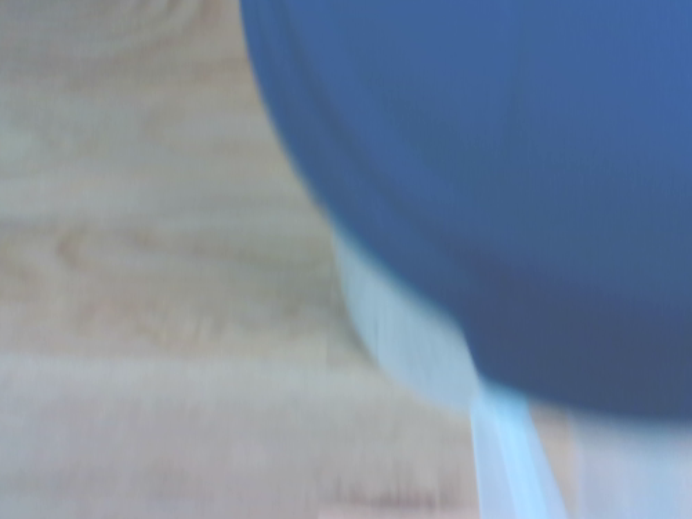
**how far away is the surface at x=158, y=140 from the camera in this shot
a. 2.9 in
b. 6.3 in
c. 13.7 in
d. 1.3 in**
c. 13.7 in

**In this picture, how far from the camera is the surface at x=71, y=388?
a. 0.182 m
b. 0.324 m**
b. 0.324 m

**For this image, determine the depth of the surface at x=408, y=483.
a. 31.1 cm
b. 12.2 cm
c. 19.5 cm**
a. 31.1 cm

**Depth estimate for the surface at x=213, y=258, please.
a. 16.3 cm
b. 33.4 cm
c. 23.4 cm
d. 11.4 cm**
b. 33.4 cm

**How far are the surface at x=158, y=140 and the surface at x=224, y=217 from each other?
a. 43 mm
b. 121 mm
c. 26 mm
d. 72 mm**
a. 43 mm

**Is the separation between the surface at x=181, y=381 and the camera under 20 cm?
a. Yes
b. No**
b. No

